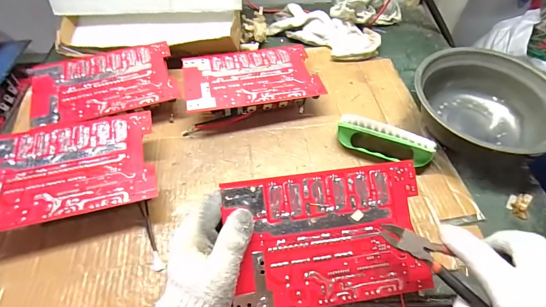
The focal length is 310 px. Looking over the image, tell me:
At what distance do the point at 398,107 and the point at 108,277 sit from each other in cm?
44.6

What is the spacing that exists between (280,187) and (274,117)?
18.6 centimetres

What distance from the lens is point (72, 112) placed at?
1.354 feet

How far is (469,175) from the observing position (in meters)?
0.406

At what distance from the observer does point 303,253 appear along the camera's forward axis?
0.973 ft

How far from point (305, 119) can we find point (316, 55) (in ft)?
0.504

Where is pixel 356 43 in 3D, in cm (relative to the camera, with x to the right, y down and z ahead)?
(14.6, -19.2, 53.8)

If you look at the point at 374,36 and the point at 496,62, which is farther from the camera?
the point at 374,36

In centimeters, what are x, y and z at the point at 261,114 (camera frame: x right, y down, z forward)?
(-1.8, -5.8, 46.3)

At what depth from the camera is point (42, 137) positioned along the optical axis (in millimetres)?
376

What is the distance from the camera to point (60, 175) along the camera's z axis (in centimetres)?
35.1

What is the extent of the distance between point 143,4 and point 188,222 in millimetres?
406

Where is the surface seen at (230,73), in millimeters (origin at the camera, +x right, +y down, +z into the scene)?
(-63, -121, 462)

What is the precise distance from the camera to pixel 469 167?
1.349ft

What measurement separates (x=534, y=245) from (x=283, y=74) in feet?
1.145

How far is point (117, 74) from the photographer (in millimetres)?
458

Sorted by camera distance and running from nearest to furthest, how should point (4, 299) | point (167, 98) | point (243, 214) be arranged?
1. point (243, 214)
2. point (4, 299)
3. point (167, 98)

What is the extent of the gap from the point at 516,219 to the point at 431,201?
0.100 metres

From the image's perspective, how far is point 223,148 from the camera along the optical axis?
0.430m

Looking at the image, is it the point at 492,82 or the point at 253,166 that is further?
the point at 492,82

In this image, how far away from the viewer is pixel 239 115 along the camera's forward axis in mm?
453

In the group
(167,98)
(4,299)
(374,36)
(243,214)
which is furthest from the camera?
(374,36)

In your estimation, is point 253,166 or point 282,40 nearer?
point 253,166
